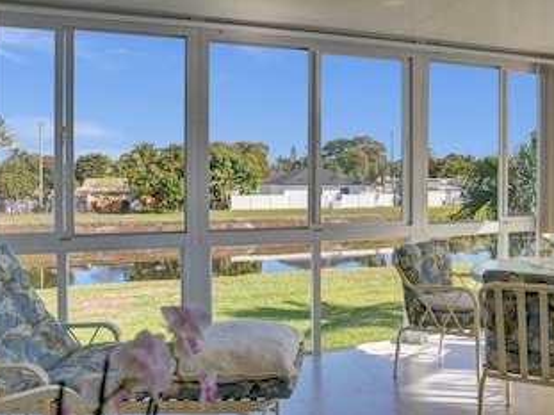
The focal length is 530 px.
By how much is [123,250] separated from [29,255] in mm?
562

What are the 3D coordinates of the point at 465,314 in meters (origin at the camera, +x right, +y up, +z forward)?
(1.23, -0.70, 3.33)

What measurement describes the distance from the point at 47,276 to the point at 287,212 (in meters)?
1.65

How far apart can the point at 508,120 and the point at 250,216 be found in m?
2.42

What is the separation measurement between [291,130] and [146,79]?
1.08m

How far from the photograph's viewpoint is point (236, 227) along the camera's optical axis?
406 cm

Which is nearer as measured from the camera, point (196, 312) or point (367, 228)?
point (196, 312)

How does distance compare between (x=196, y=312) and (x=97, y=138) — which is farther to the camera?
(x=97, y=138)

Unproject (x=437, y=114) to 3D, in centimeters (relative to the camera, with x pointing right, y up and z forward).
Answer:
(137, 79, 433)

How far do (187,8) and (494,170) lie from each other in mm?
2810

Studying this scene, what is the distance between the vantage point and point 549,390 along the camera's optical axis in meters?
3.16

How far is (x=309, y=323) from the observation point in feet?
14.0

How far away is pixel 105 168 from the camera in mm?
3892

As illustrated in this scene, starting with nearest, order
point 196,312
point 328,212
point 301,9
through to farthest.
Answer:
point 196,312
point 301,9
point 328,212

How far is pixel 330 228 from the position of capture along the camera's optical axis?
4219mm

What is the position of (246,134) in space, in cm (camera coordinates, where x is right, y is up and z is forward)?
(-20, 55, 406)

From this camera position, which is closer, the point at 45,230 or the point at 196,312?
the point at 196,312

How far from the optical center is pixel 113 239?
12.8 feet

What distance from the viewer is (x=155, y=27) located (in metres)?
3.85

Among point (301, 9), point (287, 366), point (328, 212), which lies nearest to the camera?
point (287, 366)

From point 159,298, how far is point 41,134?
135 centimetres

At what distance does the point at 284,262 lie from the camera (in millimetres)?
4207

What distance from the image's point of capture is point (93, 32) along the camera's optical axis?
12.6ft
